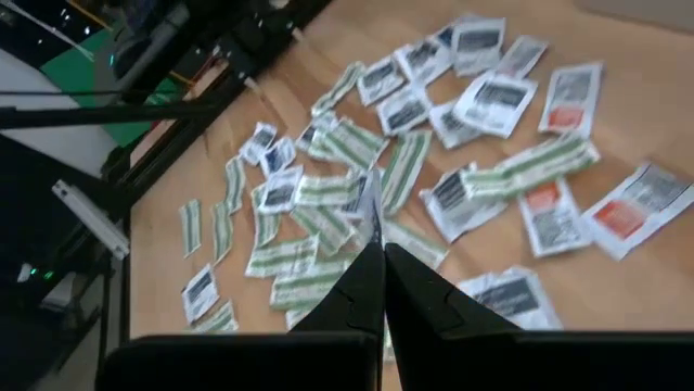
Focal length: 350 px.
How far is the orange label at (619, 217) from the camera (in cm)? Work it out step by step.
Physical size ≈ 1.8 cm
Opposite edges: (611, 229), (629, 205)
Size in the image = √((629 - 611)² + (229 - 205)²) = 30 px
Depth = focal length · physical size / size in the image = 350 · 1.8 / 30 = 21.0 cm
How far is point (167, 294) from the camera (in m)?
0.426
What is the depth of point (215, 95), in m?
0.574
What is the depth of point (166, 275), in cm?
44.6
